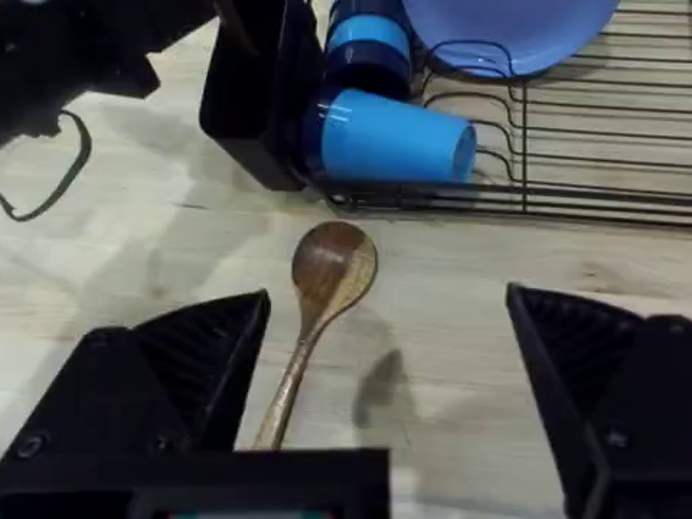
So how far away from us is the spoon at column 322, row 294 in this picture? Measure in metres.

0.448 m, roughly.

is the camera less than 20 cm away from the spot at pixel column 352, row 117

No.

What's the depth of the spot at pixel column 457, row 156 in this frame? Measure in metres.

Around 0.370 m.

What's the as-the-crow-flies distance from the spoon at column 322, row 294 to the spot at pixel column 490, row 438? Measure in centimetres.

My estimate is 17.7 cm.

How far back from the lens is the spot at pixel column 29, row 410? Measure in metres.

About 0.464 m.

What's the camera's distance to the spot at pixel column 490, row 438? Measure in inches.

16.0 in.

